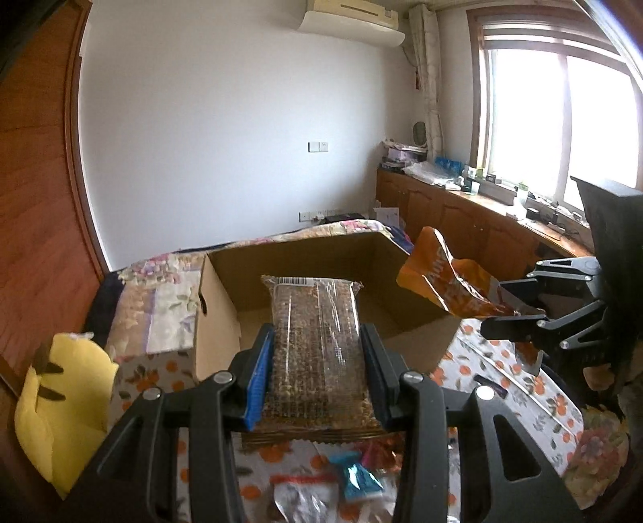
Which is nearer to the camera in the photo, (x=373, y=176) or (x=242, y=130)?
(x=242, y=130)

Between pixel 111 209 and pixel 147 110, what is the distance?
0.83 metres

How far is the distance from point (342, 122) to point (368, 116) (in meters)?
0.26

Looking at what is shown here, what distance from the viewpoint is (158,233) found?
168.3 centimetres

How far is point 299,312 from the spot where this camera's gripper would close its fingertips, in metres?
0.02

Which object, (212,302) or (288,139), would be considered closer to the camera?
(212,302)

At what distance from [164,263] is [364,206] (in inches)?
71.60

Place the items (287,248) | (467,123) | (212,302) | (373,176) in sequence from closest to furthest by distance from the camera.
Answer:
(212,302)
(287,248)
(467,123)
(373,176)

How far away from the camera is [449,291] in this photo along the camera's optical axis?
0.15 metres

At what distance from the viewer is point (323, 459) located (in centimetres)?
21.5

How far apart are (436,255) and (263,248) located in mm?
280

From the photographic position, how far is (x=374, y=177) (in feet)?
7.12

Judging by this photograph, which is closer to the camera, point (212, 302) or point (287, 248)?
point (212, 302)

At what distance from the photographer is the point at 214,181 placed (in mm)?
1685

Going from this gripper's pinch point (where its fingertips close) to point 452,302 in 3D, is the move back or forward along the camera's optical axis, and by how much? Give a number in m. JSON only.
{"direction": "forward", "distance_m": 0.021}

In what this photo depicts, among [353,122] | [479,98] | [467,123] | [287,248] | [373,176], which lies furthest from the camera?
[373,176]

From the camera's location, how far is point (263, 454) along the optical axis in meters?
0.22

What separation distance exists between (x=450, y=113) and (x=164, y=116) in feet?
7.36

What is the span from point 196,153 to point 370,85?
1552 mm

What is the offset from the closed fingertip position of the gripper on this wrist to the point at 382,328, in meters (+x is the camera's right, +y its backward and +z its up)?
(0.104, -0.262, -0.067)

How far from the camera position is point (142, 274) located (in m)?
0.90

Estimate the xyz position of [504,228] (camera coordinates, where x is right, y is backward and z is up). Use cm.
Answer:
(104.7, -109.7, 21.7)

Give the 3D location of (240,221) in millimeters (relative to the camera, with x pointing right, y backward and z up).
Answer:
(-650, -1929, 376)

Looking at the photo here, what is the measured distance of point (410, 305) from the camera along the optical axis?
0.37 metres

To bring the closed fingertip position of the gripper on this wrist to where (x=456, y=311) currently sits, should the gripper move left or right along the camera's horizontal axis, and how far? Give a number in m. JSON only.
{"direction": "right", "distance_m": 0.095}

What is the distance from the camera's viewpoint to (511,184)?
1.32 meters

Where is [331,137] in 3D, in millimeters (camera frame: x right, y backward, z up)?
(99, -1849, 1074)
